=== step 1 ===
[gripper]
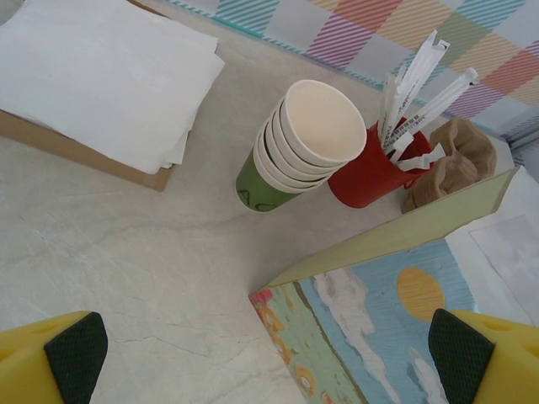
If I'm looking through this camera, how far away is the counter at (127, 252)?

352 mm

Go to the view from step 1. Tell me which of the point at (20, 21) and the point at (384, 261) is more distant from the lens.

the point at (20, 21)

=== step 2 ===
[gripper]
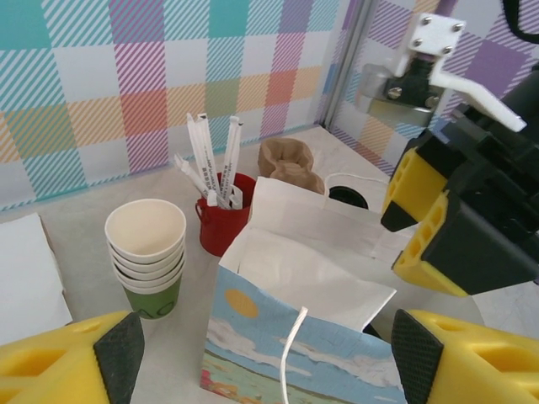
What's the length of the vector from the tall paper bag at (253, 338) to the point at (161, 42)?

524 mm

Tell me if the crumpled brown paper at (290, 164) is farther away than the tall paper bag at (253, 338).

yes

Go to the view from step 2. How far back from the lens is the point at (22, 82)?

485 mm

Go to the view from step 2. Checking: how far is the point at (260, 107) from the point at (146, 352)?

605 mm

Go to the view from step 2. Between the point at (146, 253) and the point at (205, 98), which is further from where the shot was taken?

the point at (205, 98)

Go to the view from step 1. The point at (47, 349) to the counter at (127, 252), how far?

301 mm

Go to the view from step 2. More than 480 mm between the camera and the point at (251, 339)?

no

